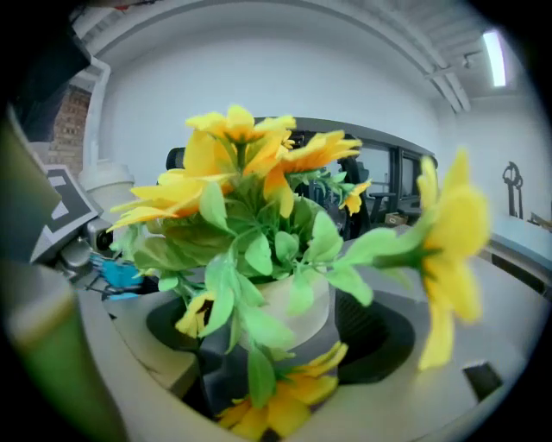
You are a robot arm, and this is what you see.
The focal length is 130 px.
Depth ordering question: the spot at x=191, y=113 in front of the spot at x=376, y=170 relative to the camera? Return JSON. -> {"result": true}
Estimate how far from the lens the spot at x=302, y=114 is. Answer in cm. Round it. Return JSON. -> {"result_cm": 88}
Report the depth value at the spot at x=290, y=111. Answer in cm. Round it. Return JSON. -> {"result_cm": 86}
